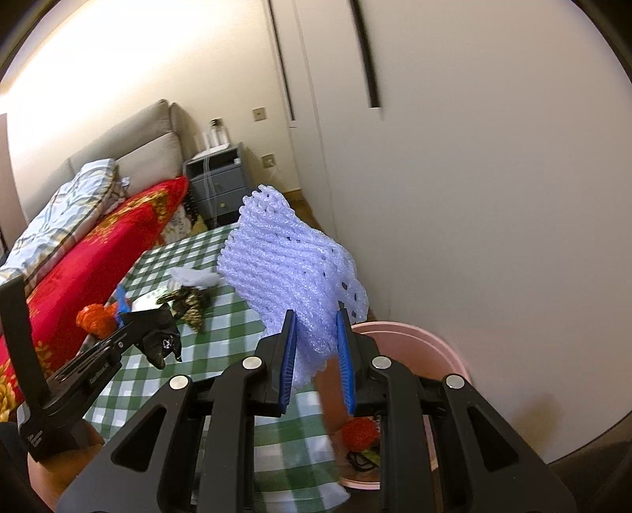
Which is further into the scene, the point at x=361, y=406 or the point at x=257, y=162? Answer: The point at x=257, y=162.
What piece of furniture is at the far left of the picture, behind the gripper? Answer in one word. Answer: Bed
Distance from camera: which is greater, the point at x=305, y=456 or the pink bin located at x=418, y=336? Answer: The pink bin located at x=418, y=336.
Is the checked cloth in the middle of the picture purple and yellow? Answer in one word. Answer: No
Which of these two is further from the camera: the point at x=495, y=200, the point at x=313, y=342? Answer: The point at x=495, y=200.
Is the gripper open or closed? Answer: Partly open, holding foam netting
